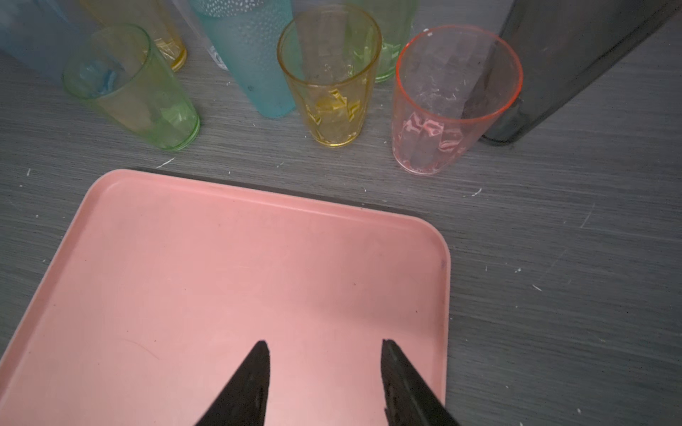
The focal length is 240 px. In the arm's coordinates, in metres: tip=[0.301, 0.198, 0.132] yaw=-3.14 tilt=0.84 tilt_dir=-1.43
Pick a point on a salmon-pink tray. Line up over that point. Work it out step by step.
Salmon-pink tray: pixel (190, 269)
Spot straight below the gripper: (346, 330)
Gap right in the image ≈ -0.151 m
Gap up in the image ≈ 0.050 m
Image right, in the arm's axes = (cos(yaw), sin(yaw)) = (cos(-3.14), sin(-3.14)) = (-1.000, -0.002)
Image up, in the arm's axes = (-sin(yaw), cos(yaw)) = (0.002, -1.000)
Move = gap right × image right + gap up × image up = -0.151 × (-1.000, -0.002) + 0.050 × (0.002, -1.000) = (0.151, -0.050) m
Goal = tip + move = (0.301, 0.198) + (0.151, -0.050) = (0.452, 0.148) m
Distance to move = √(0.151² + (-0.050)²) = 0.159 m
Lined up already (within 0.02 m)? 0.159 ≥ 0.02, so no
